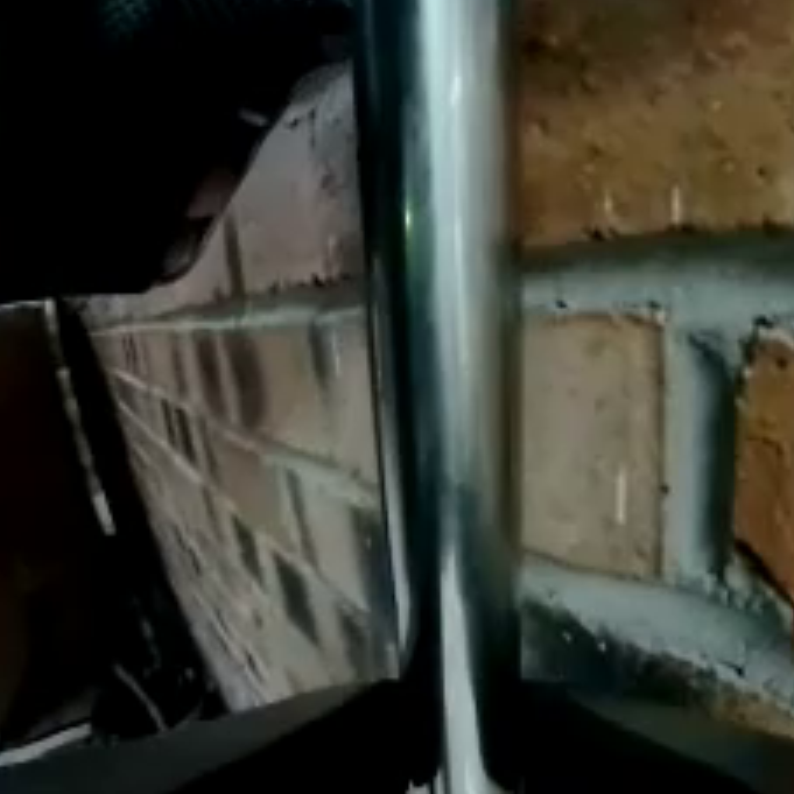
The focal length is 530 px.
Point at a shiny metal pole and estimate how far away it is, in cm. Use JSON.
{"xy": [435, 22], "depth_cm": 6.6}
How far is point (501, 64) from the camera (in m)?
0.072
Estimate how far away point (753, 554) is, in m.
0.075
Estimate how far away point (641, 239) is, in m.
0.075
